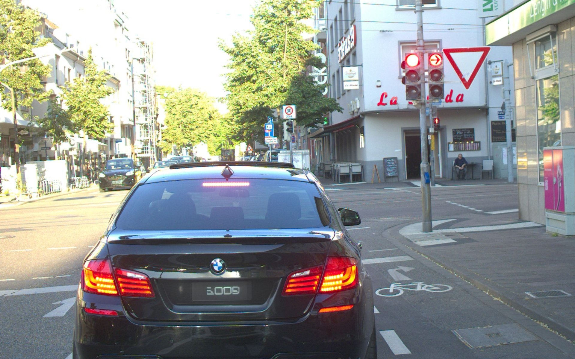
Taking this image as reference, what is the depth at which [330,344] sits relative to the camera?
5.54m

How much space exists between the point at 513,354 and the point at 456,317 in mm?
1748

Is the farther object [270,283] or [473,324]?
[473,324]

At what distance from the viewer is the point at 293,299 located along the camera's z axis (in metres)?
5.62

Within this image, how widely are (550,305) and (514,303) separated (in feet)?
1.52

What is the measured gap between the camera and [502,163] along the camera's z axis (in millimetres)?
46711

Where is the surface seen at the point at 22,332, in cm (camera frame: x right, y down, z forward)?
(-235, 139, 917)

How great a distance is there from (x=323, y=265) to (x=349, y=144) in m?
55.0

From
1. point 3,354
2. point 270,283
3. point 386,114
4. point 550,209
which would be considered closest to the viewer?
point 270,283

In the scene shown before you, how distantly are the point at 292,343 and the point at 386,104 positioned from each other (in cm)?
4165

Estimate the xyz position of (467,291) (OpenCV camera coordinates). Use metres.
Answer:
(1.91, 1.20, 10.73)

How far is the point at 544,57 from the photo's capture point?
1762 cm

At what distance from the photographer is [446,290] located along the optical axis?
1087cm

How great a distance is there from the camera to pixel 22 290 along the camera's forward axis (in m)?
12.1

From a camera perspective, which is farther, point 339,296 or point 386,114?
point 386,114

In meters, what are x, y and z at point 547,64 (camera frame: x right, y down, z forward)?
(4.49, -1.89, 17.60)

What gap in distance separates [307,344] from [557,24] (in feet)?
38.3

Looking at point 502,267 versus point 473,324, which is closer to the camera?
point 473,324

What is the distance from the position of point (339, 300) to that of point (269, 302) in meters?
0.38

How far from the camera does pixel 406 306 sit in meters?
10.0

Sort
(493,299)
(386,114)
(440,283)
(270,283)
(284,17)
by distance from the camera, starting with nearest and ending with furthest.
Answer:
(270,283) < (493,299) < (440,283) < (386,114) < (284,17)

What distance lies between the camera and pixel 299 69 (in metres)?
50.6

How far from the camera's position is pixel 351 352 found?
5.52 meters
